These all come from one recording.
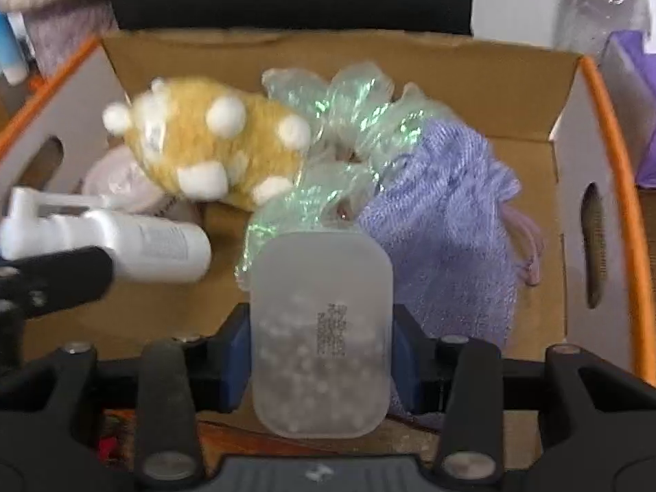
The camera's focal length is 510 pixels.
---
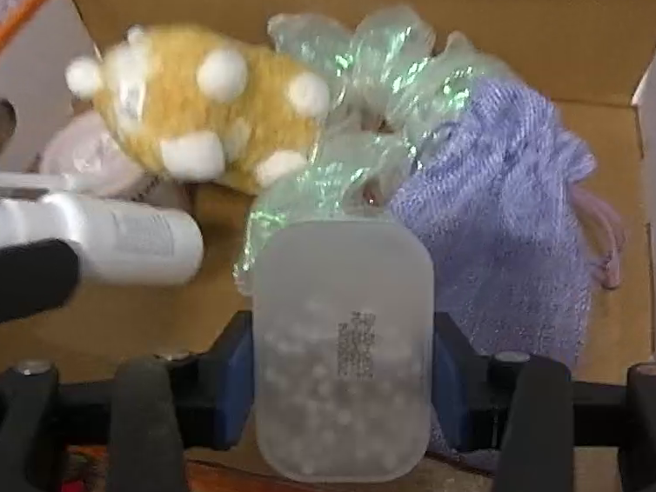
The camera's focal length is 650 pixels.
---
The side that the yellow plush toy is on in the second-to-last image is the left.
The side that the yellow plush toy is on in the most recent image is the left.
